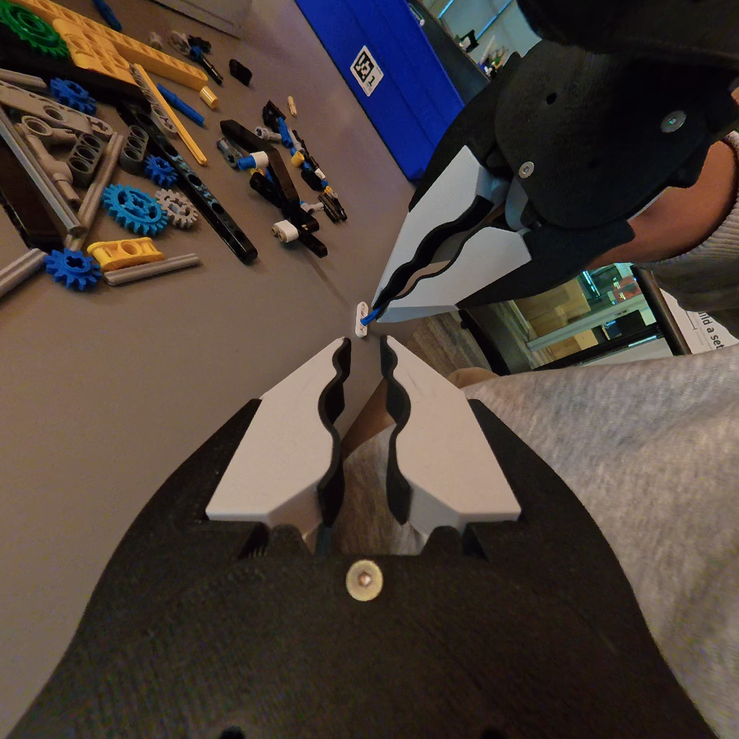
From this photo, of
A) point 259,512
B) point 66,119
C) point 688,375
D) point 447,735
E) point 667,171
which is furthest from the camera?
point 688,375

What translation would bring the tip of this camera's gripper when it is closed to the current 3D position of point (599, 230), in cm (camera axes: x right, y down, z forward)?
(8.7, -3.8, -3.6)

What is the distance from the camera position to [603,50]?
59mm

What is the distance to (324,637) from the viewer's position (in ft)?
0.145

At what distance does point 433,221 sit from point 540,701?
0.171 m

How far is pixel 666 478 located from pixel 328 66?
0.537 metres

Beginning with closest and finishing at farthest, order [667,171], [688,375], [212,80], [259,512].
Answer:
[259,512] → [667,171] → [688,375] → [212,80]

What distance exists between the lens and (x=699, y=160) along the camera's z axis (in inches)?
3.85

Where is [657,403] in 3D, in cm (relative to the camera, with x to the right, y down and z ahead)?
(15.7, 1.9, 16.9)

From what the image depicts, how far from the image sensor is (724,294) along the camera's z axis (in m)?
0.180

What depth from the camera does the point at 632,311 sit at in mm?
3362

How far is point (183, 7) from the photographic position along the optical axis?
21.0cm

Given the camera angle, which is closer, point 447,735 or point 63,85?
point 447,735

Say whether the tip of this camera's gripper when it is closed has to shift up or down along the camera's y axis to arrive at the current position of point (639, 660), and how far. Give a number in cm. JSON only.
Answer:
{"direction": "down", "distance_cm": 5.7}

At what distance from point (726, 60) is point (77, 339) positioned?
0.633ft

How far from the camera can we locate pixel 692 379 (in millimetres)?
168

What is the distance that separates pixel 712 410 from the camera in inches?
5.99

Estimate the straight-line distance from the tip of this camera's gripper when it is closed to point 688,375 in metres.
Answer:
0.177

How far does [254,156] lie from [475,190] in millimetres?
119

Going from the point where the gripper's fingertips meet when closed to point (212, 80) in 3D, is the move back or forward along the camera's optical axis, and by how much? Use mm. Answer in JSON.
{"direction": "forward", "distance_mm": 58}

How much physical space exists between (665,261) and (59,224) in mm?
273

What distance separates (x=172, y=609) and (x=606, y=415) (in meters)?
0.213

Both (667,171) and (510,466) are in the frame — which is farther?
(667,171)

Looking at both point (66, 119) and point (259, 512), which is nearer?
point (259, 512)

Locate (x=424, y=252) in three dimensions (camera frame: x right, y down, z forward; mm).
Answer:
(31, -66, 175)

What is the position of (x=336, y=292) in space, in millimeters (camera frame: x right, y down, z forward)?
(-23, -54, 216)

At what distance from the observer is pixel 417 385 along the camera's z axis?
10.1 cm
